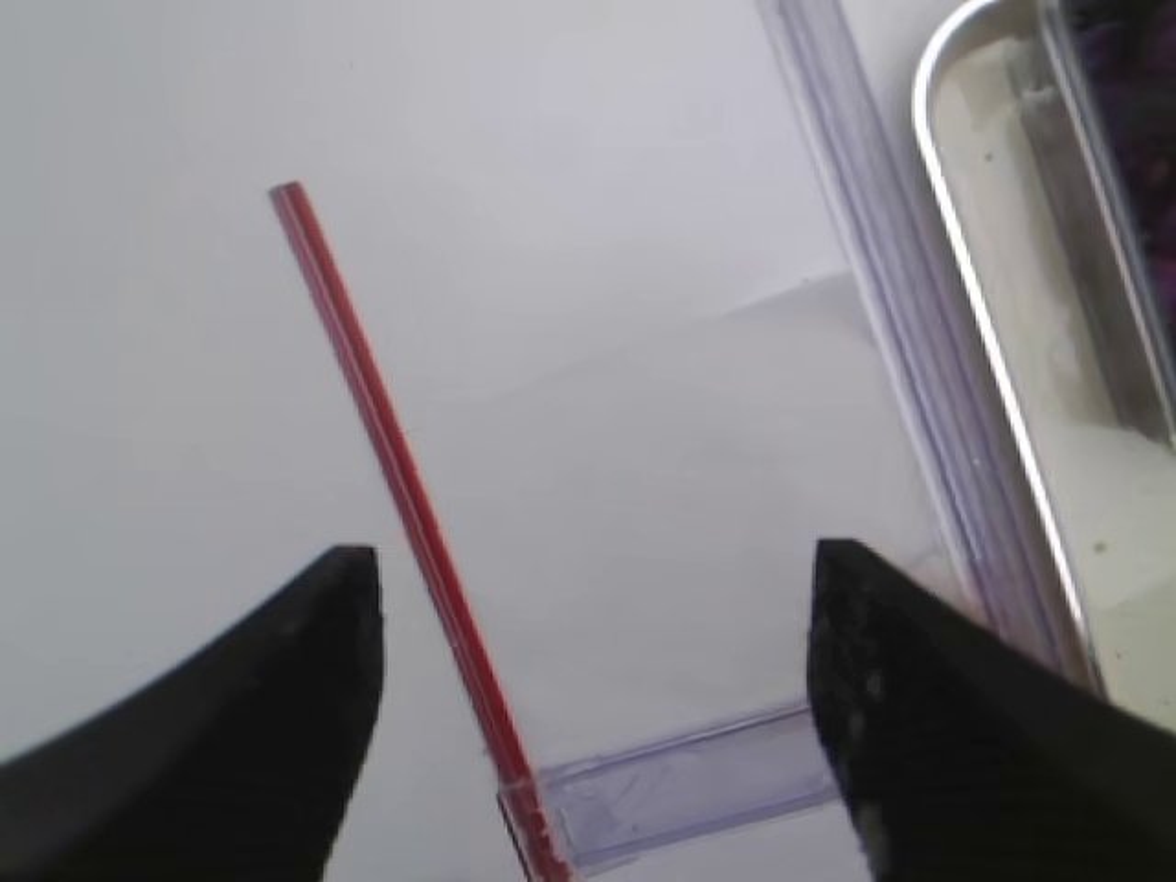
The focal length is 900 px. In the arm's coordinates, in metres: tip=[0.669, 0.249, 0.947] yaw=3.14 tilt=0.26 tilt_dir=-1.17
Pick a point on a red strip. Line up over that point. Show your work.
Red strip: pixel (397, 480)
Going straight down, the gripper lands at: (642, 414)
Offset right in the picture ≈ -0.081 m
Offset up in the picture ≈ -0.023 m
Picture right, in the arm's axes = (cos(yaw), sin(yaw)) = (cos(3.14), sin(3.14)) = (-1.000, 0.002)
Picture up, in the arm's axes = (-sin(yaw), cos(yaw)) = (-0.002, -1.000)
Move = offset right × picture right + offset up × picture up = -0.081 × (-1.000, 0.002) + (-0.023) × (-0.002, -1.000) = (0.081, 0.023) m
New position = tip + move = (0.669, 0.249) + (0.081, 0.023) = (0.750, 0.272) m
Distance to move = √(0.081² + 0.023²) = 0.084 m
Lined up before moving (within 0.02 m)? 0.084 ≥ 0.02, so no
